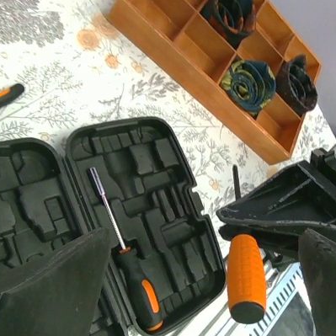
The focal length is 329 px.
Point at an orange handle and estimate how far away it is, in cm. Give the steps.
Pixel: (246, 277)
Edge pixels: (226, 278), (265, 278)
Apparent size = 265 - 226 = 39 px
Actual size ≈ 2.5 cm
Distance = focal length * actual size / apparent size = 329 * 2.5 / 39 = 21.1 cm
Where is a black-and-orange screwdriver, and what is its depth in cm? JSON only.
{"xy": [136, 280], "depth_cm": 36.8}
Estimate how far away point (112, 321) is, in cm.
34.9
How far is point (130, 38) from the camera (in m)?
0.462
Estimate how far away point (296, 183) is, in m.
0.272
